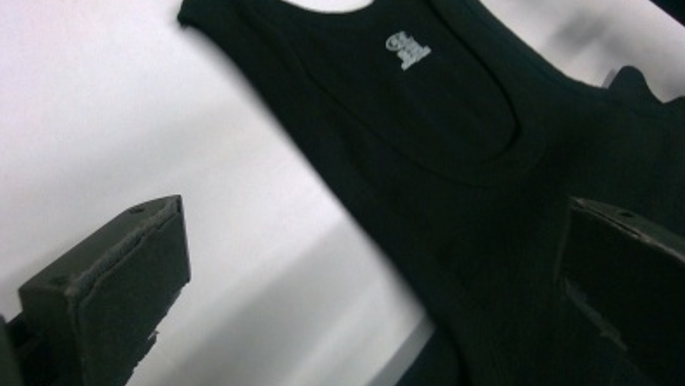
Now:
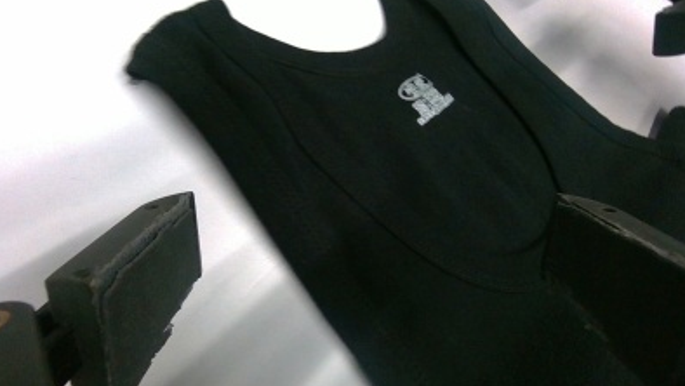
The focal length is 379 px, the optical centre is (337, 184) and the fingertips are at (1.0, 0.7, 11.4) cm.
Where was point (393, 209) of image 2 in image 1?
[383, 124]
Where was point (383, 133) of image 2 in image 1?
[374, 72]
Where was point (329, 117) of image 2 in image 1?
[332, 58]
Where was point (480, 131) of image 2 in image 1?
[452, 75]
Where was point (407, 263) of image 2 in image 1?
[394, 160]
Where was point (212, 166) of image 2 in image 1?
[250, 92]
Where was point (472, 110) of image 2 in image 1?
[445, 59]
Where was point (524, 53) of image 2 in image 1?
[489, 17]
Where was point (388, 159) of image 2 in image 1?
[379, 90]
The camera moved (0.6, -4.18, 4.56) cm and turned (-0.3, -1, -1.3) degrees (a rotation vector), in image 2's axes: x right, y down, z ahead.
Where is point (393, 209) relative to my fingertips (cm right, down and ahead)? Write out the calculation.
Match in image 1: (383, 124)
Lens distortion: small
Without the rotation = (383, 124) rotated by (0.3, 1, 1.3) degrees = (391, 123)
Parallax in y = 123 - 209 = -86 px
Pixels from centre = 123 - 184 = -61 px
Depth = (focal length × move down - pixels from centre × move ahead) / parallax = (379 × (-4.18) - (-61) × 4.56) / (-86) = (-1584.22 - (-278.16)) / (-86) = -1306.06 / (-86) = 15.2 cm
Right of the camera = (x - centre x) × depth / focal length = (393 - 337) × 15.2 / 379 = 2.2 cm
Down from the camera = (y - centre y) × depth / focal length = (209 - 184) × 15.2 / 379 = 1.0 cm
From the fingertips = (right, down, depth) - fingertips = (2.2, 1.0, 15.2) - (1.0, 0.7, 11.4) = (1.2, 0.3, 3.8) cm
Would closing now pinch that exact spot? no
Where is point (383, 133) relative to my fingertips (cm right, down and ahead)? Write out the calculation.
Match in image 1: (374, 72)
Lens distortion: small
Without the rotation = (374, 72) rotated by (0.3, 1, 1.3) degrees = (383, 71)
Parallax in y = 71 - 133 = -62 px
Pixels from centre = 71 - 184 = -113 px
Depth = (focal length × move down - pixels from centre × move ahead) / parallax = (379 × (-4.18) - (-113) × 4.56) / (-62) = (-1584.22 - (-515.28)) / (-62) = -1068.94 / (-62) = 17.2 cm
Right of the camera = (x - centre x) × depth / focal length = (383 - 337) × 17.2 / 379 = 2.1 cm
Down from the camera = (y - centre y) × depth / focal length = (133 - 184) × 17.2 / 379 = -2.3 cm
From the fingertips = (right, down, depth) - fingertips = (2.1, -2.3, 17.2) - (1.0, 0.7, 11.4) = (1.1, -3.0, 5.8) cm
Would closing now pinch that exact spot? no
